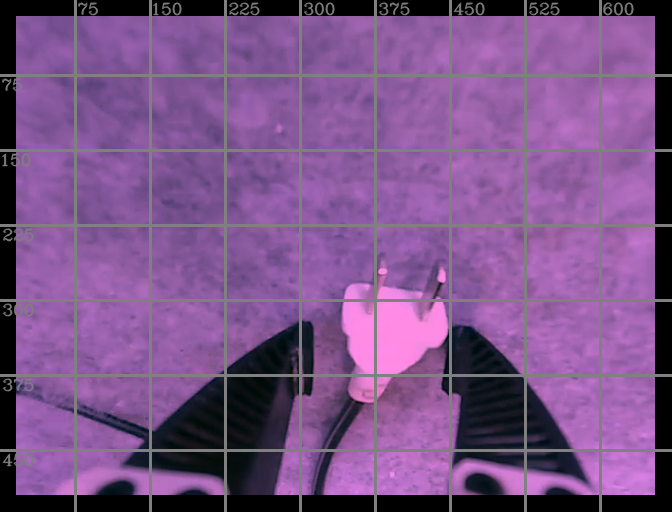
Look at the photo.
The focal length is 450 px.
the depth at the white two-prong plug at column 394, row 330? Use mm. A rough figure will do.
101
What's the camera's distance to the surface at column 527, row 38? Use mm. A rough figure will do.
68
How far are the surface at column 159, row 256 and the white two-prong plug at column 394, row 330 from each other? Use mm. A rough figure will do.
58
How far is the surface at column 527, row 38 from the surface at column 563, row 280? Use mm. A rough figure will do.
52
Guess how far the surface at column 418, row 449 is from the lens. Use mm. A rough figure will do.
151
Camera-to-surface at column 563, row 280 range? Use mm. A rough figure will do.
97
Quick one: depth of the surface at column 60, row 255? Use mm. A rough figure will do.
110
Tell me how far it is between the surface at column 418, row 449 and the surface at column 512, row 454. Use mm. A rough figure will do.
76
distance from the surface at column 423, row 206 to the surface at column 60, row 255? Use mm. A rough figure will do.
88
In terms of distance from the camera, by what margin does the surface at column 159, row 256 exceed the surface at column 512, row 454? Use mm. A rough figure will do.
25
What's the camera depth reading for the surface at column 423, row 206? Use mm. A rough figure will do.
89
